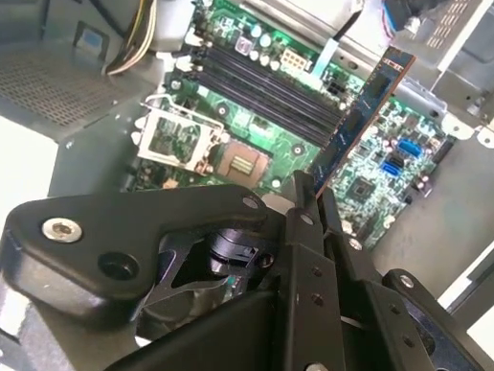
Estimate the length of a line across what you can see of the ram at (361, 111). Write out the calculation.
True size ≈ 5.8 cm
Endpoints: (315, 180), (402, 51)
Apparent size = sqrt((402 - 315)^2 + (180 - 51)^2) = 156 px
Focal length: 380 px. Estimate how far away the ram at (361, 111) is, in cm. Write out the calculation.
Distance = focal length * true size / apparent size = 380 * 5.8 / 156 = 14.1 cm
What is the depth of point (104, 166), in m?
0.293
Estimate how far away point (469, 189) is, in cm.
29.4
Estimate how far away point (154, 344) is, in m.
0.063
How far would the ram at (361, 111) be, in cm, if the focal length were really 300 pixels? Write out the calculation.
Distance = focal length * true size / apparent size = 300 * 5.8 / 156 = 11.2 cm
